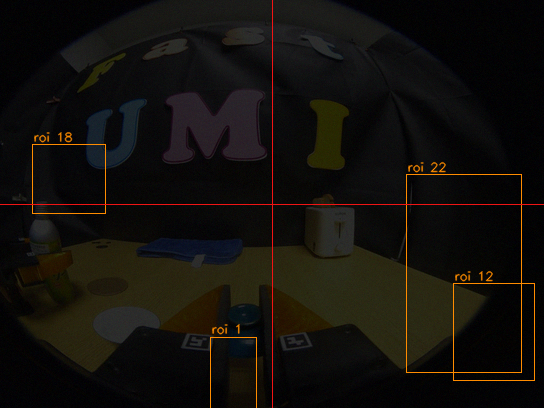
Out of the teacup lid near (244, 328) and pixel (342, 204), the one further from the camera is pixel (342, 204).
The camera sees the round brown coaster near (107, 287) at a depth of 0.217 m.
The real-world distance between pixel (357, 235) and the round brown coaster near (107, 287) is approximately 0.829 m.
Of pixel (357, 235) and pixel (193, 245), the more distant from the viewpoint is pixel (357, 235).
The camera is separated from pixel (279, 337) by 0.063 m.
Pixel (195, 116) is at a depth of 0.532 m.
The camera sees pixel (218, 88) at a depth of 0.526 m.
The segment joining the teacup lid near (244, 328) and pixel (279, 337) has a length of 0.036 m.
